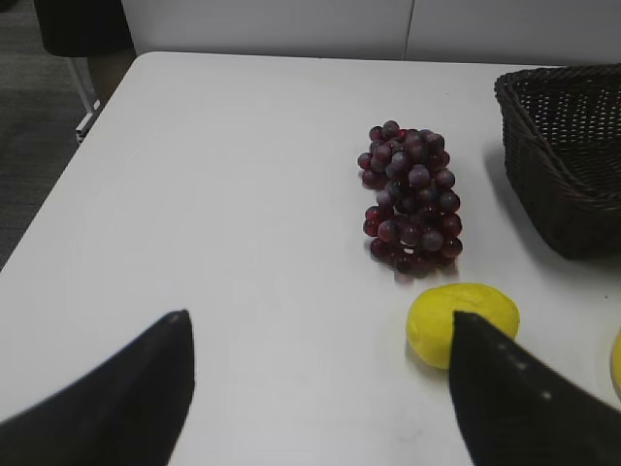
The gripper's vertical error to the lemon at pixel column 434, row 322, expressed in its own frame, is 4 inches down.
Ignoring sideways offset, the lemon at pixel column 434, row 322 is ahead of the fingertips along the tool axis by 7 inches.
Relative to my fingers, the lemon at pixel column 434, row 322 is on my right.
